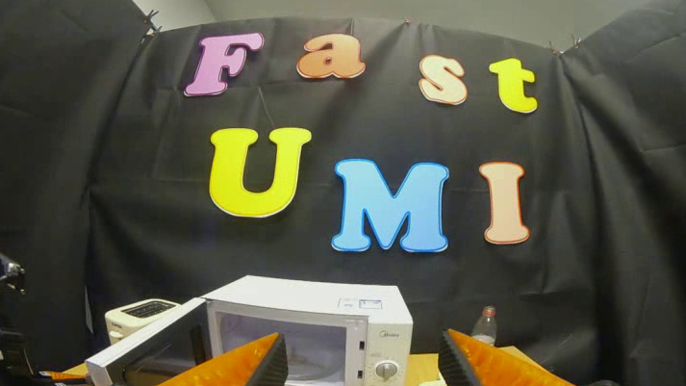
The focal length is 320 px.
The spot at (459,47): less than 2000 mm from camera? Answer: yep
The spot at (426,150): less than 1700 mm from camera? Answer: yep
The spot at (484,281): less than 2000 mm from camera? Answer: yep
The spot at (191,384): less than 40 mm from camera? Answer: nope
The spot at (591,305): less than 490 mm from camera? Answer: nope
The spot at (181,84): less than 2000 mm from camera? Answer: yep
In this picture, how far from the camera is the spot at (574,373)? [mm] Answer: approx. 654 mm
